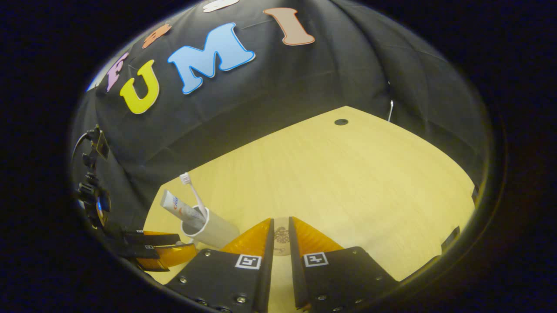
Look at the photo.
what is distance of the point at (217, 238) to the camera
20.1 cm
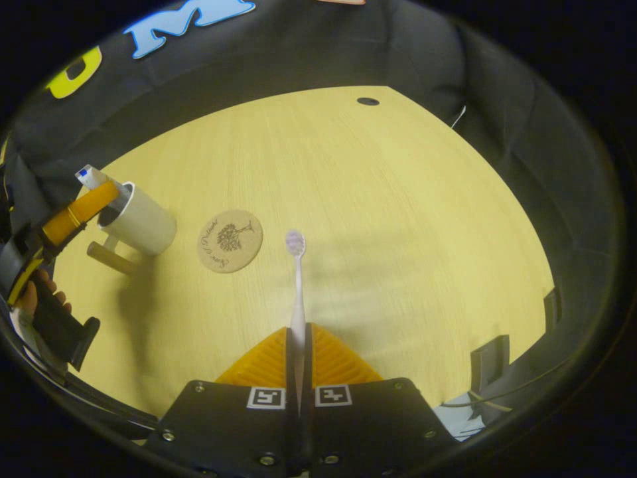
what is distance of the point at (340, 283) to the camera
23.4 cm
